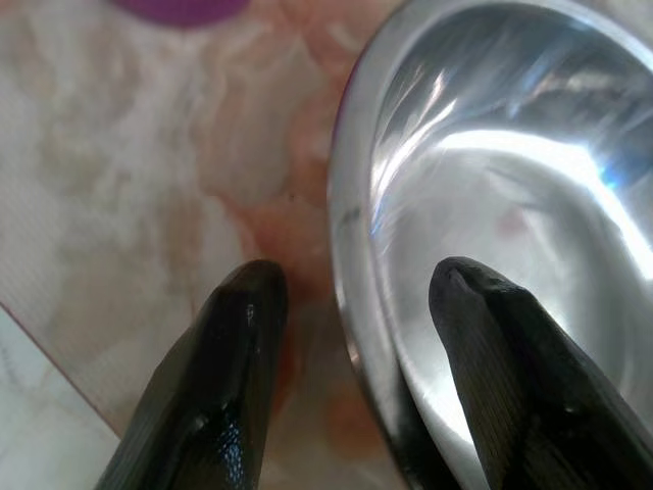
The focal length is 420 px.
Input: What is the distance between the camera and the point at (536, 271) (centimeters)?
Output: Around 15.0 centimeters
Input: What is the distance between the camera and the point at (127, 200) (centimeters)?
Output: Around 11.2 centimeters
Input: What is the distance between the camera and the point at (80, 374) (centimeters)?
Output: Around 10.3 centimeters
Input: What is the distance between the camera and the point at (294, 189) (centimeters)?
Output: Around 11.4 centimeters
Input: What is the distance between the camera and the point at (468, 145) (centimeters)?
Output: Around 14.5 centimeters
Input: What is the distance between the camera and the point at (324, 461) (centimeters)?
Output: Around 9.3 centimeters
